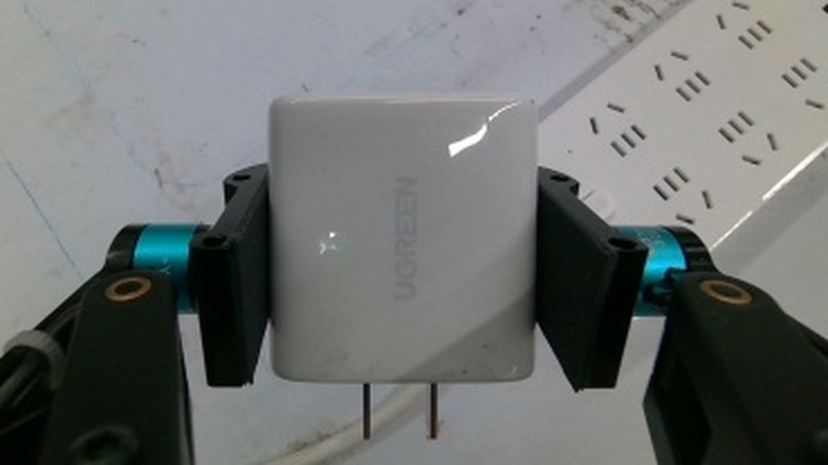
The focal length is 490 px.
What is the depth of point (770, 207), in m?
0.233
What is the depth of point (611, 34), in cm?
25.8
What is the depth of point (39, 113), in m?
0.252
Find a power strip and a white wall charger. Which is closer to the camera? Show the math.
Power strip: pixel (714, 117), depth ≈ 21.5 cm
White wall charger: pixel (398, 252), depth ≈ 8.5 cm
Depths: 8.5 < 21.5
Answer: white wall charger
